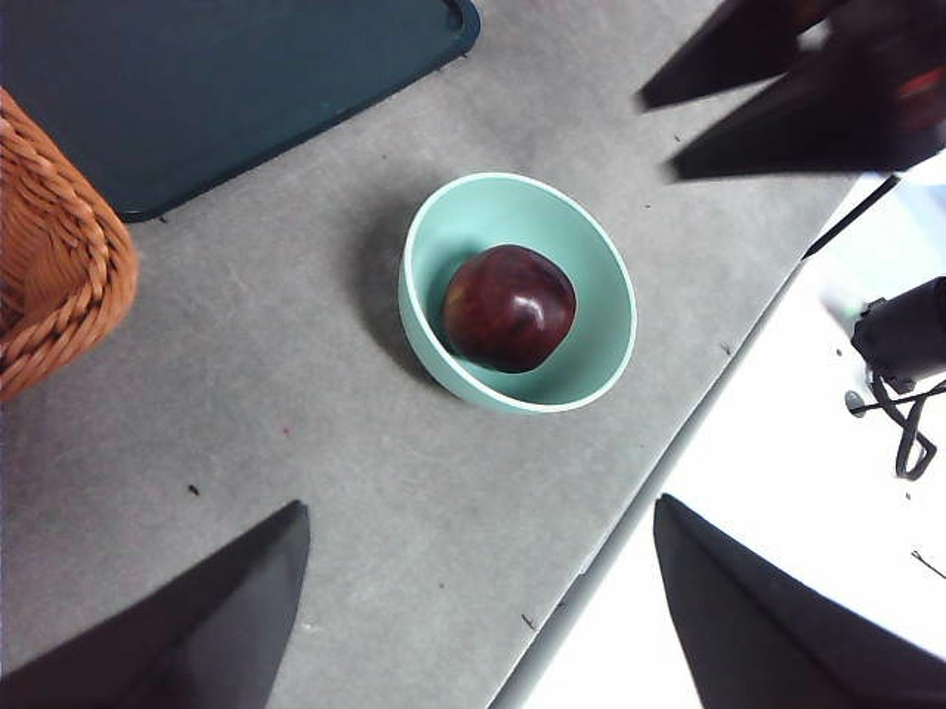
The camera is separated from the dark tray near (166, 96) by 12.5 inches.
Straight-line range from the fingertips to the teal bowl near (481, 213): 9.7 inches.
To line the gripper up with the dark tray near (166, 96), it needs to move 5.9 inches to the left.
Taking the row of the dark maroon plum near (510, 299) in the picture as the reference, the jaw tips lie below it.
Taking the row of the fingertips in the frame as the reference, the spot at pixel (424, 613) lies below it.
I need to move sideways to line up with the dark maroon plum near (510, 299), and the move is 0.4 inches to the right.
